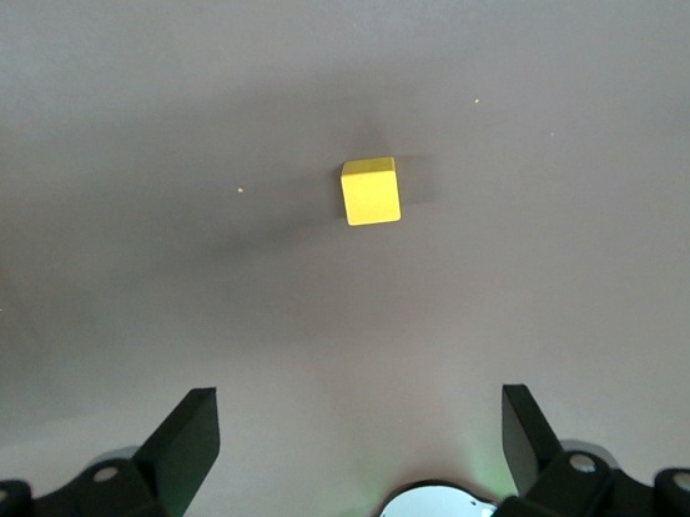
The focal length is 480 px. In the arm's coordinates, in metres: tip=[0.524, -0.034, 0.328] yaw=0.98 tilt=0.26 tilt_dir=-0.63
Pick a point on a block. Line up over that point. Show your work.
Block: at (369, 191)
Going straight down, the gripper lands at: (380, 154)
Gap right in the picture ≈ -0.010 m
Gap up in the picture ≈ -0.023 m
Picture right, in the arm's axes = (cos(yaw), sin(yaw)) = (cos(0.98), sin(0.98)) = (0.557, 0.830)
Picture up, in the arm's axes = (-sin(yaw), cos(yaw)) = (-0.830, 0.557)
Move = gap right * picture right + gap up * picture up = -0.010 * (0.557, 0.830) + (-0.023) * (-0.830, 0.557) = (0.014, -0.021) m
New position = tip + move = (0.524, -0.034) + (0.014, -0.021) = (0.538, -0.055) m
Length of the move = sqrt(0.014^2 + (-0.021)^2) = 0.025 m
Lined up before moving (within 0.02 m)? 0.025 >= 0.02, so no
